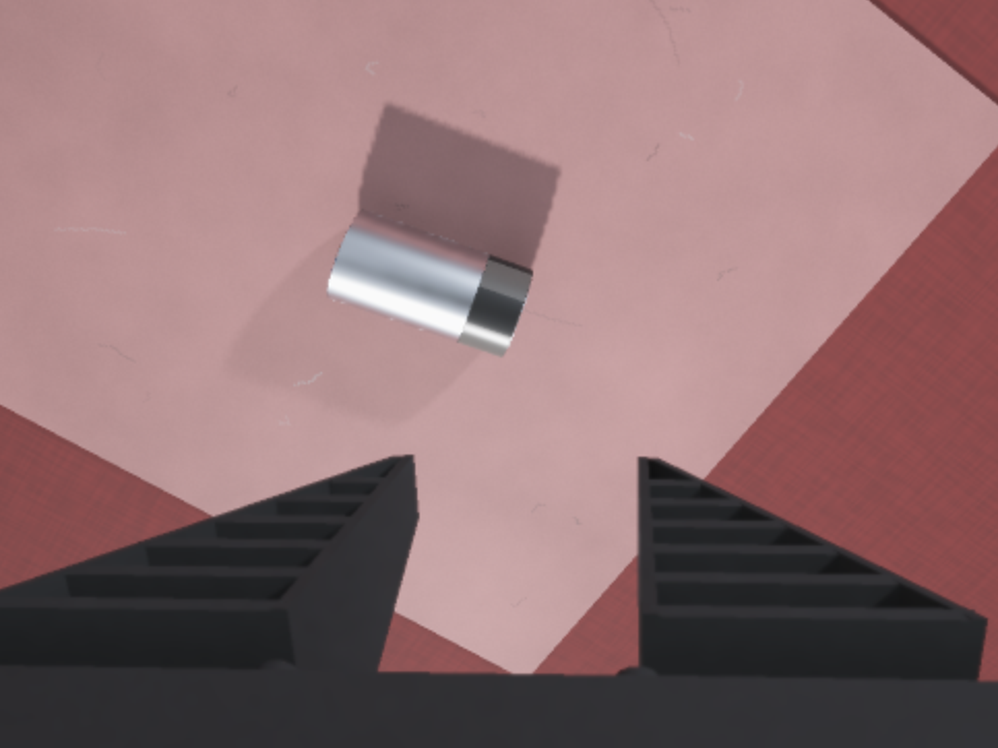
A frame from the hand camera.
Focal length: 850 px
For the next grasp on the battery, shift left or shift right?
Left
How far ahead of the fingertips is the battery, measured along the gripper's pointing direction?
About 9.1 centimeters
